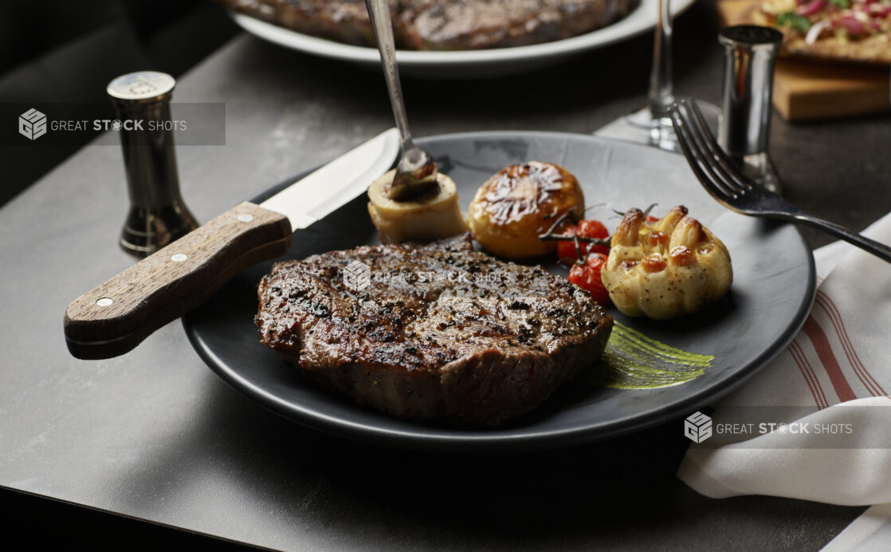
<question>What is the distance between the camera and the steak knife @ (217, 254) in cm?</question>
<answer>The distance from the camera to the steak knife @ (217, 254) is 57.9cm.</answer>
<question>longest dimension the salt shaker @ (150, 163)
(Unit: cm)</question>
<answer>The longest visible dimension of the salt shaker @ (150, 163) is 9.0cm.</answer>
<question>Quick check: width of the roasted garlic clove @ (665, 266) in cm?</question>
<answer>The real-world width of the roasted garlic clove @ (665, 266) is close to 5.6cm.</answer>
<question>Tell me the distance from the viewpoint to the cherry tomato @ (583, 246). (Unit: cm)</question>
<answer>The distance from the camera to the cherry tomato @ (583, 246) is 64.4cm.</answer>
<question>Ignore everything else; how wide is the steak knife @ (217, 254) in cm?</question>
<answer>Measured across, the steak knife @ (217, 254) comes to 2.6cm.</answer>
